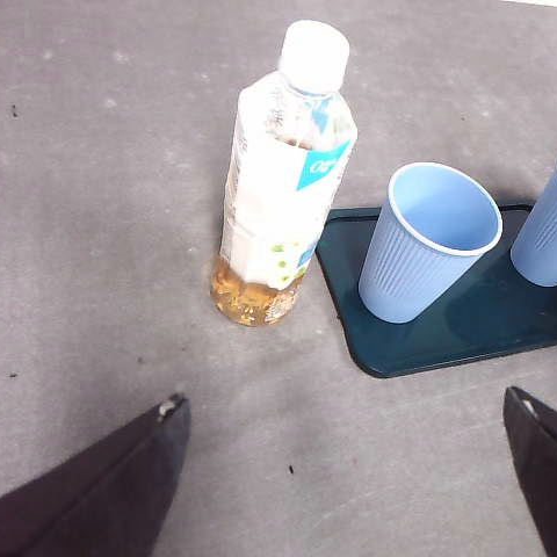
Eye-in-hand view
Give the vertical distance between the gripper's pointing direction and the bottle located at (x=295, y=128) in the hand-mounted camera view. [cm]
5.0 up
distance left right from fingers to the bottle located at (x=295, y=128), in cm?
2.7 to the left
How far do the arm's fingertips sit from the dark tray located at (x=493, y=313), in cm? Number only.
35.1
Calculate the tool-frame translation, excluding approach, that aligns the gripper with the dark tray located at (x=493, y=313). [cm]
12.3 to the right; 11.5 down
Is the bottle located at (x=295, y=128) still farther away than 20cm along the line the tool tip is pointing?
No
